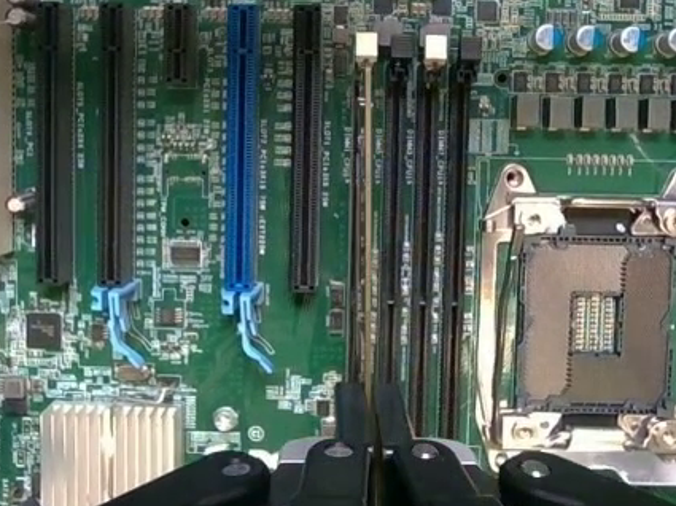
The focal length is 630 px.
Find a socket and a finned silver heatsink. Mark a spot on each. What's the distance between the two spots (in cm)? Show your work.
Socket: at (592, 317), depth ~ 20.5 cm
Finned silver heatsink: at (113, 446), depth ~ 20.5 cm
Offset in the image plane ~ 16.3 cm
Depth offset = 20.5 - 20.5 = 0.0 cm
Distance = sqrt(offset in the image plane**2 + depth offset**2) = sqrt(16.3**2 + 0.0**2) = 16.3 cm
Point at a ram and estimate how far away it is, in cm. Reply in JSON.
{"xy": [365, 225], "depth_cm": 20.4}
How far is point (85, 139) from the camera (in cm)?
20.6
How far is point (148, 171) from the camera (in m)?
0.207
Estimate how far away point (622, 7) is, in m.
0.202
